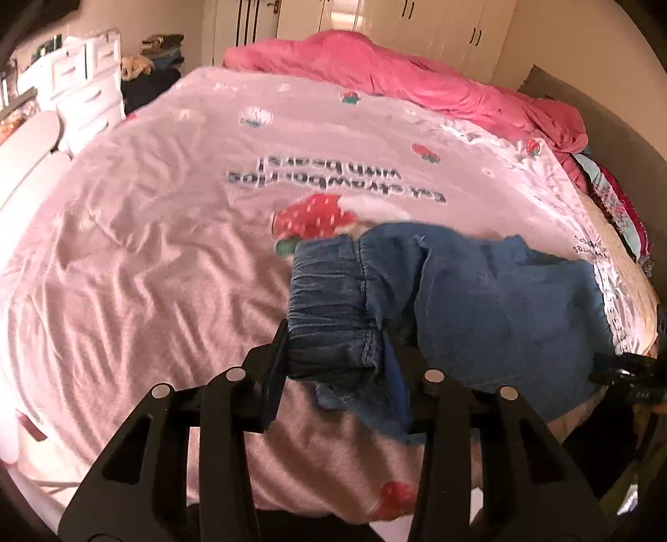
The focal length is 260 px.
[request] Pixel 226,59 closer than pixel 322,105?
[reply] No
[request] How far off is pixel 226,59 from pixel 219,357? A rough figure will do. Don't use digits.
[reply] One hundred one centimetres
[request] Work out how far pixel 219,357 is from the camera's viewpoint. A rough figure will do. Don't use digits.
[reply] Fifteen centimetres
[request] How far away from the viewer does pixel 470,113 sit? A rough figure will do. Don't use digits.
[reply] Seventy centimetres
[request] Give me the direct distance from pixel 449,110 to pixel 470,113. A rough figure will do. Don't use digits.
[reply] Nine centimetres
[request] How far from the camera would you say pixel 449,110 is? A rough figure will do. Don't use digits.
[reply] Seventy centimetres
[request] I'd like the distance from the camera to pixel 502,320. A rough figure will do. Don't use digits.
[reply] Eighteen centimetres
